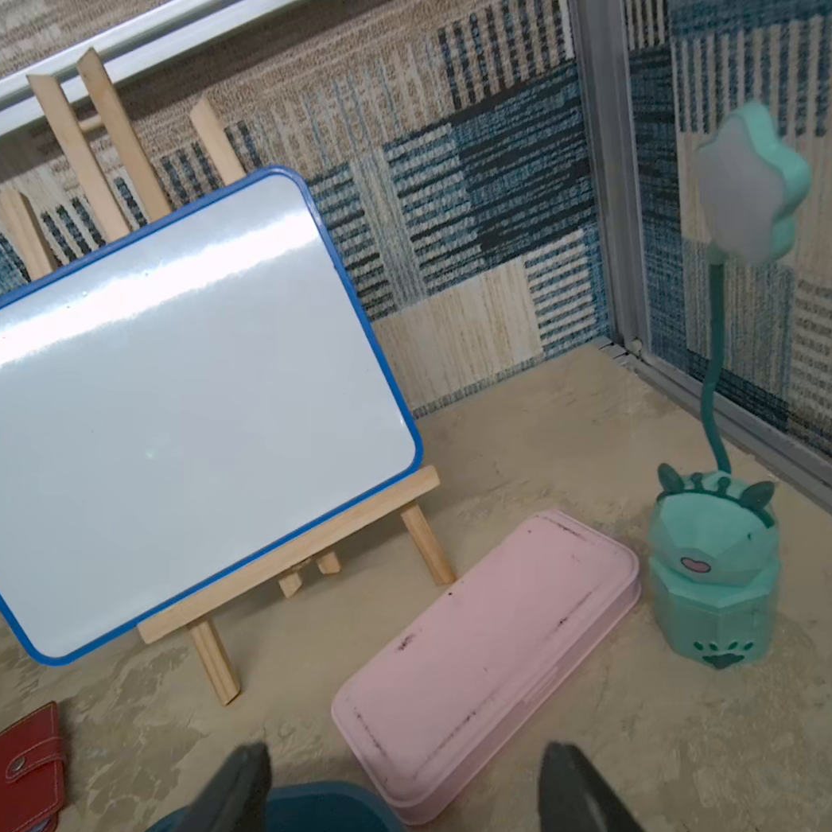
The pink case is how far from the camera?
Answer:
309mm
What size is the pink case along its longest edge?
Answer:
199mm
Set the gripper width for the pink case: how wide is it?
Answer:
87mm
